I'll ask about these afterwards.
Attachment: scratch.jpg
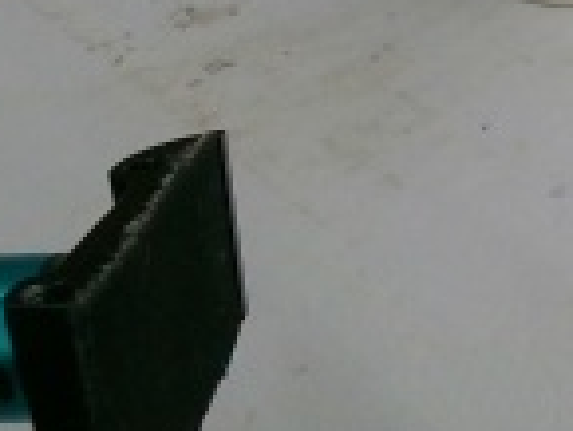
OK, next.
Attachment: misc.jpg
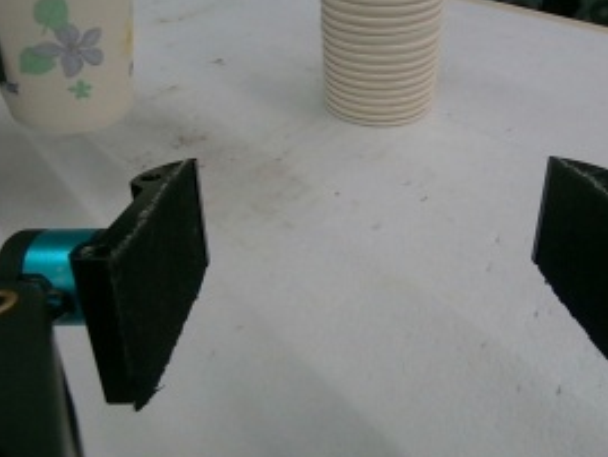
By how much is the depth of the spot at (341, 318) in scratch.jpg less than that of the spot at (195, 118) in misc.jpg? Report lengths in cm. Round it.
13 centimeters.

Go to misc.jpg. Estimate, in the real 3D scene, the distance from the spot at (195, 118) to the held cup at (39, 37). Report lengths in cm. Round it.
14 centimeters.

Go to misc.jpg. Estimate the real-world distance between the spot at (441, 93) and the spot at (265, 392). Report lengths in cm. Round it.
24 centimeters.

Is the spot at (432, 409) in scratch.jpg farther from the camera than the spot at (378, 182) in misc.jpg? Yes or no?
No.

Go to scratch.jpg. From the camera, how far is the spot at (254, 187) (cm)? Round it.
22 centimeters.

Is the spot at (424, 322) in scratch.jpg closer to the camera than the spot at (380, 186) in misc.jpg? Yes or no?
Yes.

